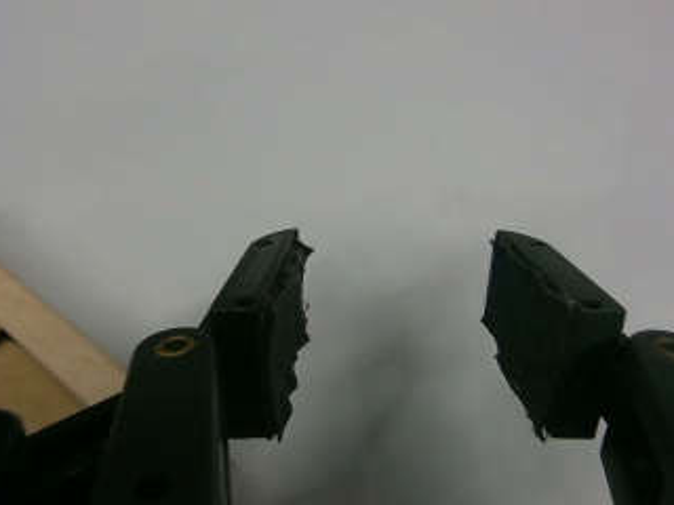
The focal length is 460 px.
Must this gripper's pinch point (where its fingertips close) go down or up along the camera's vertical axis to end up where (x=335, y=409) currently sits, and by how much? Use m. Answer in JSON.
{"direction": "down", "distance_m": 0.046}

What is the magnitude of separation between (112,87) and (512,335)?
0.187 m

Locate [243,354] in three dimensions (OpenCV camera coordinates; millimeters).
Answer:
(-15, 16, 74)

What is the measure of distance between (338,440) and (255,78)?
0.486ft

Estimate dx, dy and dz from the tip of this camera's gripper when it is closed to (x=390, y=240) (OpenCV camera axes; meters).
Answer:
(0.009, 0.001, 0.040)

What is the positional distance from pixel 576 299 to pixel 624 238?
9.2cm

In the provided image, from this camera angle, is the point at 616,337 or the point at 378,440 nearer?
the point at 616,337

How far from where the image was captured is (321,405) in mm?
120

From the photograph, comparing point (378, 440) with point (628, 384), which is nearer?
point (628, 384)

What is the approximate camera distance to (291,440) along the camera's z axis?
116mm

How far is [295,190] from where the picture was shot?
0.526 feet

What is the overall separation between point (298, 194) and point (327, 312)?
46 millimetres

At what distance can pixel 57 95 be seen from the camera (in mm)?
192

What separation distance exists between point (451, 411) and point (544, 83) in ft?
0.469

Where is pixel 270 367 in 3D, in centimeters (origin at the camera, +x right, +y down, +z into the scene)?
(-1.1, 1.9, 7.5)

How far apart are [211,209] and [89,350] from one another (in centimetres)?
6.5

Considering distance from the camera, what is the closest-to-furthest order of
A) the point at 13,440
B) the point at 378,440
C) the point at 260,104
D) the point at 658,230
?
the point at 13,440
the point at 378,440
the point at 658,230
the point at 260,104

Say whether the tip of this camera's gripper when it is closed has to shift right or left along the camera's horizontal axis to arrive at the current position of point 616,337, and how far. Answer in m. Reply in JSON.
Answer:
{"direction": "right", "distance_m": 0.035}

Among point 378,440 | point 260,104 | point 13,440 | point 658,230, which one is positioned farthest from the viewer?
point 260,104

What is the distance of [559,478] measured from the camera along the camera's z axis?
0.355 ft

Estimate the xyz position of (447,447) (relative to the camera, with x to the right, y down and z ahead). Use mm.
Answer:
(28, 49, 113)

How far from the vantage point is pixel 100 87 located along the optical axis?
0.637 ft

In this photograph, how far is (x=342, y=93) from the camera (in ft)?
0.612

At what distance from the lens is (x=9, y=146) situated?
17.7cm

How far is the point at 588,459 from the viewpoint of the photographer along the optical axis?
0.361 feet

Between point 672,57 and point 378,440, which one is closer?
point 378,440

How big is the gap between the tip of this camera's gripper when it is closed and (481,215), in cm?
6.0
